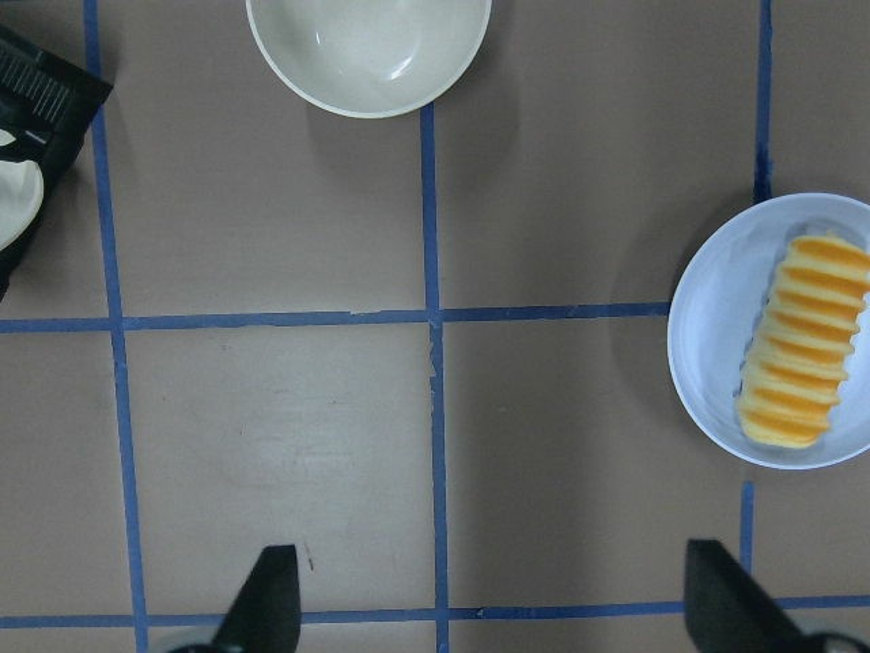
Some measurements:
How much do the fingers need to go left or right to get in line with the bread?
For the fingers to line up with the bread, the hand should shift 23.5 centimetres to the right.

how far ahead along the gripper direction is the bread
Counting only the direction the gripper points, the bread is ahead of the jaw tips by 27.8 centimetres.

